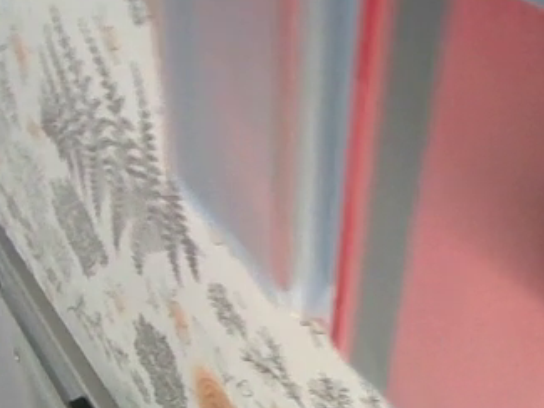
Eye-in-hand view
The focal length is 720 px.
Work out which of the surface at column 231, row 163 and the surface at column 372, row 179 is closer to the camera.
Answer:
The surface at column 372, row 179
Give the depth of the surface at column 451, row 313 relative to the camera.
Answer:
~0.114 m
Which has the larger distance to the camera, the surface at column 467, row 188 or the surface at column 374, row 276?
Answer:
The surface at column 374, row 276
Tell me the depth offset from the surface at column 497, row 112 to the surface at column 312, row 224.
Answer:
~0.051 m
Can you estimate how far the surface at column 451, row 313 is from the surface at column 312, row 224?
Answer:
~0.039 m
